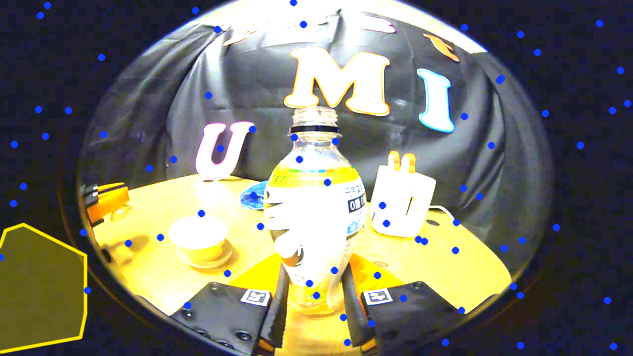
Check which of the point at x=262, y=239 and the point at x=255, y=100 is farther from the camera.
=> point at x=255, y=100
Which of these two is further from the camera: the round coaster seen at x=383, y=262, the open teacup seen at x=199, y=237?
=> round coaster
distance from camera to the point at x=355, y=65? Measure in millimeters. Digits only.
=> 439
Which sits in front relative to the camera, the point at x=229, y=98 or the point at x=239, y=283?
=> point at x=239, y=283
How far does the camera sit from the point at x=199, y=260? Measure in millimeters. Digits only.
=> 158
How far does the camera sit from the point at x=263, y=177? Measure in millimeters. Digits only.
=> 630
